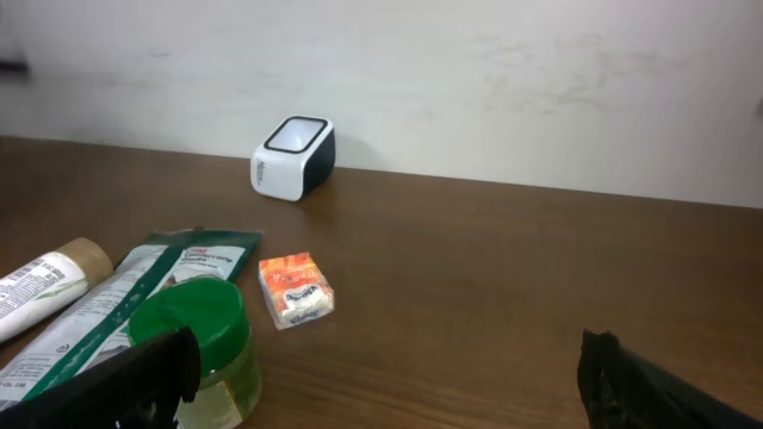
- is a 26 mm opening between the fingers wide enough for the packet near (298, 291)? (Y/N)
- N
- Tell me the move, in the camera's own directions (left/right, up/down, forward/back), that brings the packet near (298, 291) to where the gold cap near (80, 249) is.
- 209 mm left; 34 mm up; 20 mm forward
